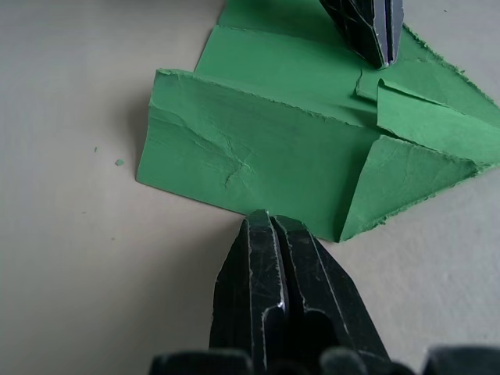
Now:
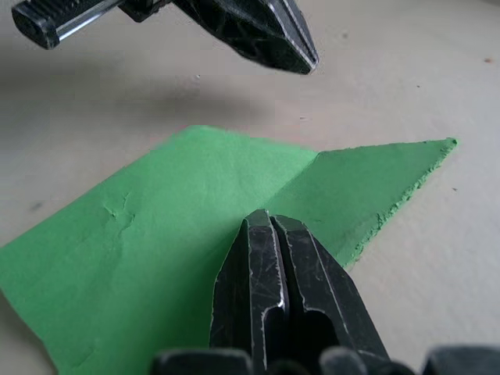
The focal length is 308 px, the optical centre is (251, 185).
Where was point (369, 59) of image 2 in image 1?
out of view
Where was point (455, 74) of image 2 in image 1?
out of view
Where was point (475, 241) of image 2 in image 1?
out of view
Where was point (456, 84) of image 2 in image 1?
out of view
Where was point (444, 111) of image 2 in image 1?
out of view
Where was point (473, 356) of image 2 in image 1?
on the gripper
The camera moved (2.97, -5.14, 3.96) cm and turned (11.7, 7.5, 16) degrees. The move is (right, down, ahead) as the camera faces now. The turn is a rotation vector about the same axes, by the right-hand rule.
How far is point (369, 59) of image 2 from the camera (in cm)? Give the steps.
In image 1: out of view, so can't triangulate
Depth ≈ 16.6 cm
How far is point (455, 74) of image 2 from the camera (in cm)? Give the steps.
In image 1: out of view, so can't triangulate
Depth ≈ 15.4 cm
